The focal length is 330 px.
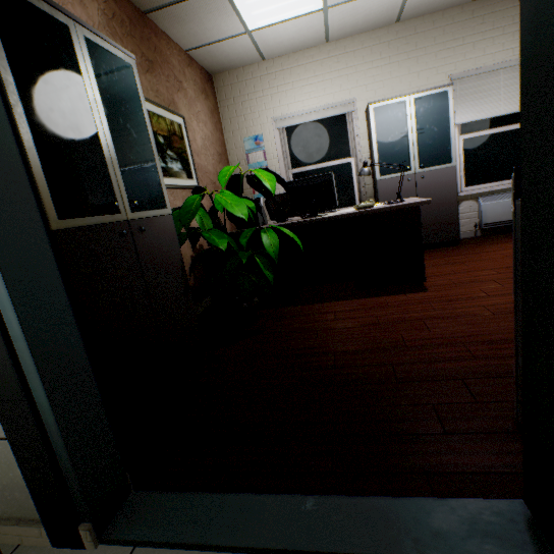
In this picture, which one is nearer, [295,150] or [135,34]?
[135,34]

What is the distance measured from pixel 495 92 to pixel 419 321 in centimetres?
422

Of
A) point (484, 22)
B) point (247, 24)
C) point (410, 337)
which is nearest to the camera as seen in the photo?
point (410, 337)

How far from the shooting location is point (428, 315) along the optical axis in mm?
2673

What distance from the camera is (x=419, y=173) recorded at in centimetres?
473

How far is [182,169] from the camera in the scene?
389 centimetres

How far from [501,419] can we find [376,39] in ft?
17.7

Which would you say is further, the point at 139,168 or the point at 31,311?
the point at 139,168

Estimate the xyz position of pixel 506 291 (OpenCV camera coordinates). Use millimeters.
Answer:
(2007, 128, 2866)

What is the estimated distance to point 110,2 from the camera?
293 centimetres

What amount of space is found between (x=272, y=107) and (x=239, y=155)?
928mm

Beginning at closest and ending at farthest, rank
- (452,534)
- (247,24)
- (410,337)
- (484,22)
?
(452,534) → (410,337) → (247,24) → (484,22)

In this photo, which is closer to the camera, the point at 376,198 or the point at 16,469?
the point at 16,469

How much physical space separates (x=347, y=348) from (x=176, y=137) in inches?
123

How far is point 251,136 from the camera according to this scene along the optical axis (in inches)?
218

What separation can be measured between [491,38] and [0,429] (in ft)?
21.6

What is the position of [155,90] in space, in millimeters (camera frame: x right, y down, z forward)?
(-1313, -2020, 3513)

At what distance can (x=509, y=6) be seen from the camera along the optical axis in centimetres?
451

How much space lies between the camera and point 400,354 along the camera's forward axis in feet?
7.02

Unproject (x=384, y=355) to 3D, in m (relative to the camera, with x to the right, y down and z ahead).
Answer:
(0.71, 0.52, 2.16)

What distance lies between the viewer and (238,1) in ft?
11.8

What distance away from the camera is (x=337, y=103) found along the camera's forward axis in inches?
201

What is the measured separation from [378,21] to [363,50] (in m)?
0.39
